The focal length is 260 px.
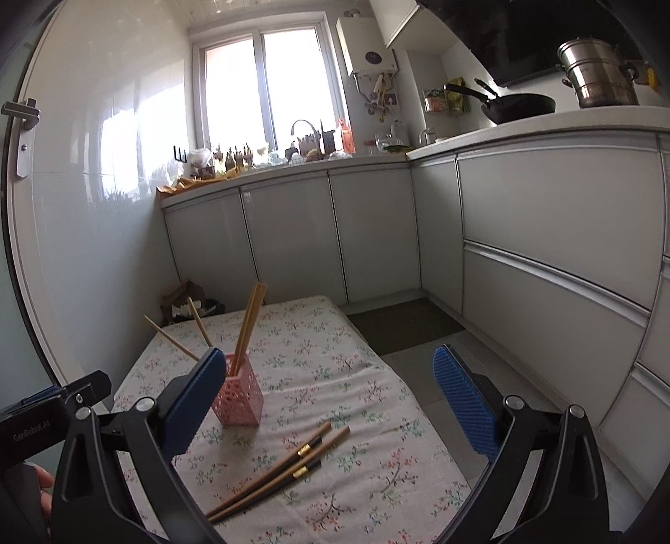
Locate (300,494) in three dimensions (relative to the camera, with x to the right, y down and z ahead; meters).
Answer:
(-0.035, 0.255, 0.221)

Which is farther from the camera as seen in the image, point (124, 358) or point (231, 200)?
point (231, 200)

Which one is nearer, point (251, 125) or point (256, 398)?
point (256, 398)

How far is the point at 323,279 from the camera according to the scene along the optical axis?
47.61 inches

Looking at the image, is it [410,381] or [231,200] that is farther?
[231,200]

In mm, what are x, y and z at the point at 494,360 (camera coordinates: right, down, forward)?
(592, 303, 764)

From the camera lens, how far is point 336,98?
1.516m

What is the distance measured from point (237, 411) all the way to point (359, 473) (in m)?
0.200

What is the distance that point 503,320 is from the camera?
0.689m

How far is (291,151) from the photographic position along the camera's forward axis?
153.0cm

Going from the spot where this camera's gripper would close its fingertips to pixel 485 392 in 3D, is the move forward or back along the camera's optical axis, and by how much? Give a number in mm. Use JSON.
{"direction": "back", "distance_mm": 58}

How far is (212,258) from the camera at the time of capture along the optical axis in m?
1.097

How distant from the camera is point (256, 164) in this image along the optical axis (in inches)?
60.93

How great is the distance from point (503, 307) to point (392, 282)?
640 mm

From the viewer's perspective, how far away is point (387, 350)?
990 millimetres

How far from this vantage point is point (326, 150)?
151.0cm

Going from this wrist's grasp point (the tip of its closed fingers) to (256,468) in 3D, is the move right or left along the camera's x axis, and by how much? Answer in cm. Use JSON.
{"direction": "left", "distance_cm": 10.0}

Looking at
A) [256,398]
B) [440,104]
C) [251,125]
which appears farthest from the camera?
[251,125]

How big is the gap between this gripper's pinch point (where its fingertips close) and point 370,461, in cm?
23.6

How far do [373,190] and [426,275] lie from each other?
19.37 inches

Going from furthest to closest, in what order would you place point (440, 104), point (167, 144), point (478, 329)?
point (440, 104) > point (167, 144) > point (478, 329)

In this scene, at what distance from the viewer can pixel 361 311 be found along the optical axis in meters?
1.295

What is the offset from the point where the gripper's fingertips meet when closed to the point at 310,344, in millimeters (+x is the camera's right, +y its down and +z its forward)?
(-46, 113, 430)

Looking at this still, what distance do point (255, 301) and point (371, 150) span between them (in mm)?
1514

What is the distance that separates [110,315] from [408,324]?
1184mm

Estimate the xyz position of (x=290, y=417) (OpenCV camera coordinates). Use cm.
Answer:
(-6.3, 21.9, 35.7)

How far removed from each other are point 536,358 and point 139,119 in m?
1.713
